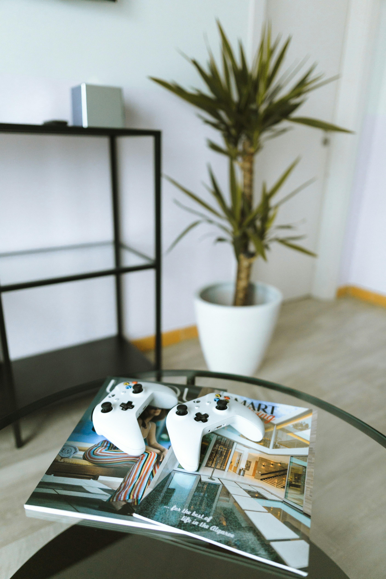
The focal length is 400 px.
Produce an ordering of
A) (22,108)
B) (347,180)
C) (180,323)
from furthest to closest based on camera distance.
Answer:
(347,180)
(180,323)
(22,108)

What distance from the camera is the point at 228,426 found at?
2.68 ft

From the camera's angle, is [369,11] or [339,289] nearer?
[369,11]

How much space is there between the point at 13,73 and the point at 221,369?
1.39 m

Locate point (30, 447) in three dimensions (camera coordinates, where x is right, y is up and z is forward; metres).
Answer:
(-0.51, -0.50, 1.25)

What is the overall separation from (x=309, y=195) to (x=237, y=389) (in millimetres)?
1852

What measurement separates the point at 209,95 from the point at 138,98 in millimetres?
346

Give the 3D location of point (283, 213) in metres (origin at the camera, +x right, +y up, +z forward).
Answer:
(0.54, 0.46, 2.40)

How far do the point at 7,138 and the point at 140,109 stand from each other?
1.79 ft

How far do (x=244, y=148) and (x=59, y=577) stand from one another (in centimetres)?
154

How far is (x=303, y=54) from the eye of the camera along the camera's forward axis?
2.12 meters

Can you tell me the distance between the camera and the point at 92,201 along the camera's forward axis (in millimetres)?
1675

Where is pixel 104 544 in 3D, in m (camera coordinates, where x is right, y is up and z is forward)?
(-0.14, -0.42, 0.65)

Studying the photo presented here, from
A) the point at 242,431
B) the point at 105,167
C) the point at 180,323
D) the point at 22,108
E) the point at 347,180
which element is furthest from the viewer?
the point at 347,180

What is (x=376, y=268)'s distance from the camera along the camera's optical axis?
270 cm

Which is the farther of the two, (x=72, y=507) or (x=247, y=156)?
(x=247, y=156)

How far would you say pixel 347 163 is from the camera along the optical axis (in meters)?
2.48

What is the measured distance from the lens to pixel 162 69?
1646 mm

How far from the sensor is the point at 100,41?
1477 millimetres

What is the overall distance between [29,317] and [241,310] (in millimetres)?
875

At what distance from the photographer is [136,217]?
1800 mm

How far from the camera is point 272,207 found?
6.07 ft

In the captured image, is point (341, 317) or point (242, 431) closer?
point (242, 431)
